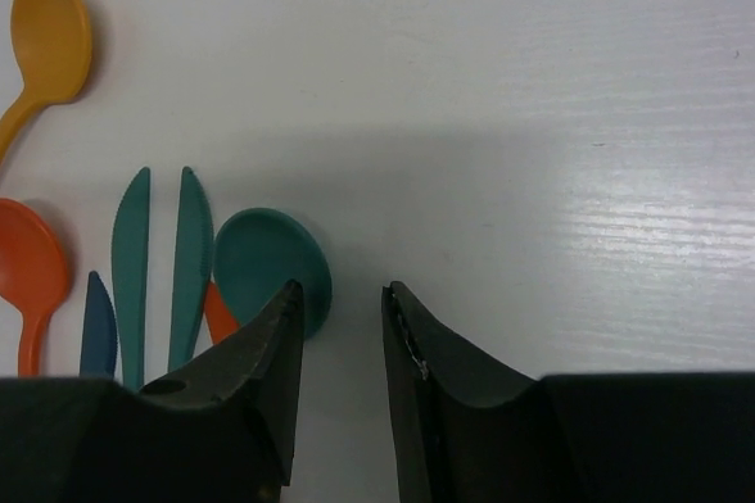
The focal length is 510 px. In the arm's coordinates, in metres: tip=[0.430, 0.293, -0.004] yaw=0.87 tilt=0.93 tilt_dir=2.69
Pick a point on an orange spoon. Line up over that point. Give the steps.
Orange spoon: at (21, 255)
Where the gripper would land: (347, 292)
Error right in the image ≈ -0.118 m
Error up in the image ≈ 0.011 m
Image right, in the arm's axes = (cos(yaw), sin(yaw)) = (cos(0.87), sin(0.87)) = (0.645, 0.764)
Image up, in the arm's axes = (-sin(yaw), cos(yaw)) = (-0.764, 0.645)
Move = error right × image right + error up × image up = -0.118 × (0.645, 0.764) + 0.011 × (-0.764, 0.645) = (-0.085, -0.083) m
New position = tip + move = (0.430, 0.293) + (-0.085, -0.083) = (0.345, 0.210) m
Length of the move = √((-0.085)² + (-0.083)²) = 0.119 m
Lined up before moving (within 0.02 m)? 0.119 ≥ 0.02, so no
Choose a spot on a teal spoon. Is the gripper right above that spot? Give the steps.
Teal spoon: at (270, 262)
Where the gripper would land: (347, 292)
Error right in the image ≈ -0.023 m
Error up in the image ≈ 0.009 m
Image right, in the arm's axes = (cos(yaw), sin(yaw)) = (cos(0.87), sin(0.87)) = (0.645, 0.764)
Image up, in the arm's axes = (-sin(yaw), cos(yaw)) = (-0.764, 0.645)
Move = error right × image right + error up × image up = -0.023 × (0.645, 0.764) + 0.009 × (-0.764, 0.645) = (-0.022, -0.012) m
New position = tip + move = (0.430, 0.293) + (-0.022, -0.012) = (0.408, 0.281) m
Length of the move = √((-0.022)² + (-0.012)²) = 0.025 m
Lined up (within 0.02 m)? 0.025 ≥ 0.02, so no
